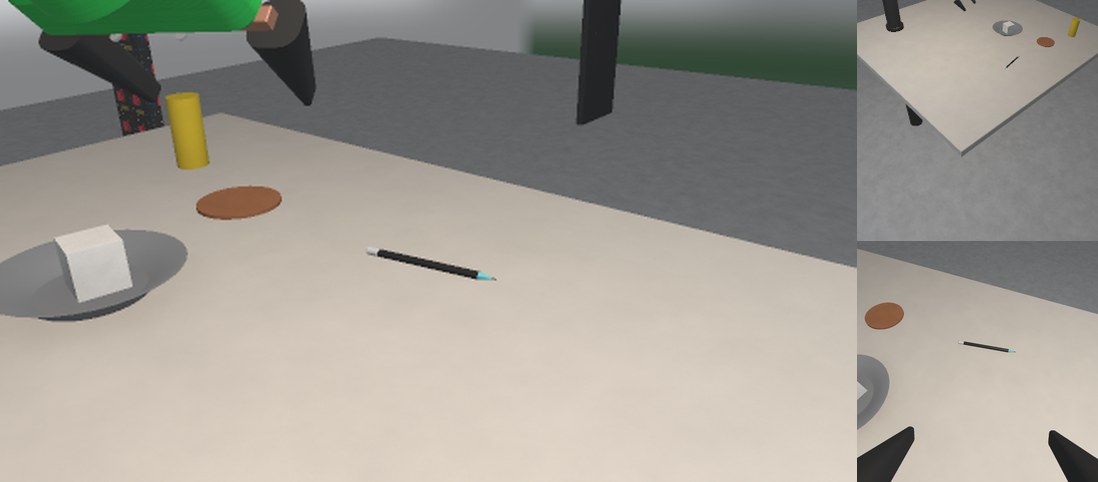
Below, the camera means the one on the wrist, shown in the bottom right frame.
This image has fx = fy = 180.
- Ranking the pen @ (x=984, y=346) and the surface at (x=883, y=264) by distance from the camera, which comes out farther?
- The surface at (x=883, y=264), by depth.
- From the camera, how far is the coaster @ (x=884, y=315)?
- Approximately 444 mm.
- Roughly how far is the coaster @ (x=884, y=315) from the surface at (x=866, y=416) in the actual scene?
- Best guess: 249 mm.
